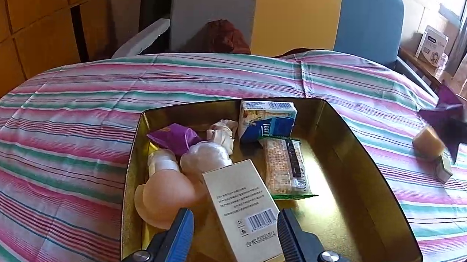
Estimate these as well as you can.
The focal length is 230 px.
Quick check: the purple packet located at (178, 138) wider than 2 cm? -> Yep.
